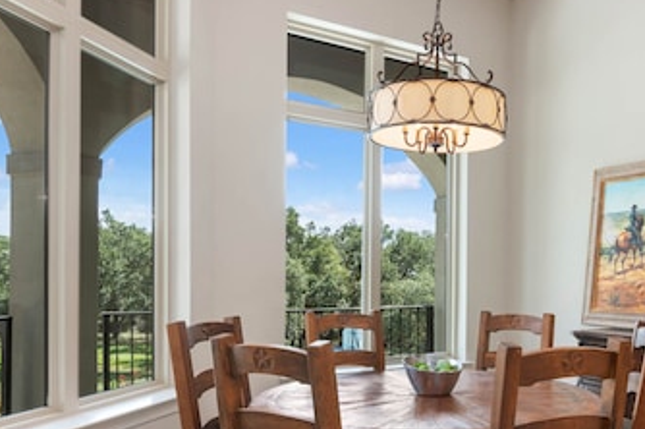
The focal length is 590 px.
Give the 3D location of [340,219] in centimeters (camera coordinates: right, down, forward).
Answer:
(15, 4, 414)

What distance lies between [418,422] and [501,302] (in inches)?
113

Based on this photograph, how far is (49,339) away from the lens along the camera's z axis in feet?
9.30

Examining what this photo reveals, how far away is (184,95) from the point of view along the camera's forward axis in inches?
140

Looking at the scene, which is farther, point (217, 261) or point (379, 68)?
point (379, 68)

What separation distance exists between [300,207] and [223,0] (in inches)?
50.0

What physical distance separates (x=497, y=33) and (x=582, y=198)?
1.54 metres

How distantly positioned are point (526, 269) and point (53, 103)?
10.2 feet

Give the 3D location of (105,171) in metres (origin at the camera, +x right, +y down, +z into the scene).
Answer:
(-1.03, -0.19, 3.23)

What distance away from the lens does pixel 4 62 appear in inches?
110

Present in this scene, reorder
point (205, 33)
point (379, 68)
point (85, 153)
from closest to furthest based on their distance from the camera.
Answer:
point (85, 153) < point (205, 33) < point (379, 68)

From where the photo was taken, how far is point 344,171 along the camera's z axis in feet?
13.8

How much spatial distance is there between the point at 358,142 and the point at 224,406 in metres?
2.82

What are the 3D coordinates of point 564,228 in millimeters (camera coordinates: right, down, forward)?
(1710, 93, 3981)

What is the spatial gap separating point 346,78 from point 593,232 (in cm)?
200

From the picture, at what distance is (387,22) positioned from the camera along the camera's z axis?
4250mm

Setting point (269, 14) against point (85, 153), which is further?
point (269, 14)

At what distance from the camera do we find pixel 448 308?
444 cm

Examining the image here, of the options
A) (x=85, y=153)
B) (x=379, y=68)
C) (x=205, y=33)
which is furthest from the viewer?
(x=379, y=68)

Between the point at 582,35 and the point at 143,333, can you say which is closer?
the point at 143,333

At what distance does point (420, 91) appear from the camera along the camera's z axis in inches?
88.1

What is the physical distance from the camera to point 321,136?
418 centimetres

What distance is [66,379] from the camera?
2.82m
